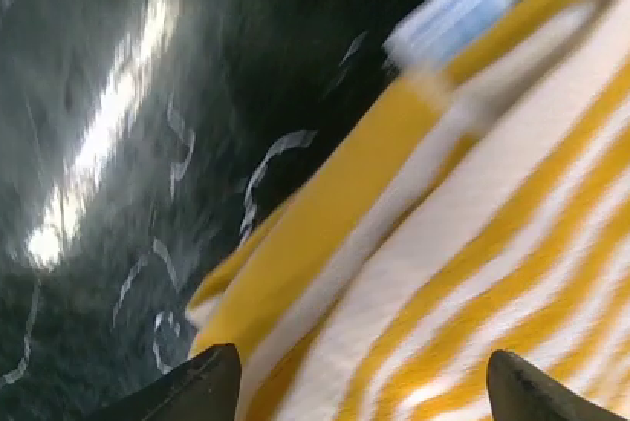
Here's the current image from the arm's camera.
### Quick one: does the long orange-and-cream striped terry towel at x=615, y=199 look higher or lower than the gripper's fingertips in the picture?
Higher

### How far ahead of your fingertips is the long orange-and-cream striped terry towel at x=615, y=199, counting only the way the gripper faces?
1.9 inches

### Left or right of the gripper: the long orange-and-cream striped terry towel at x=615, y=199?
Right

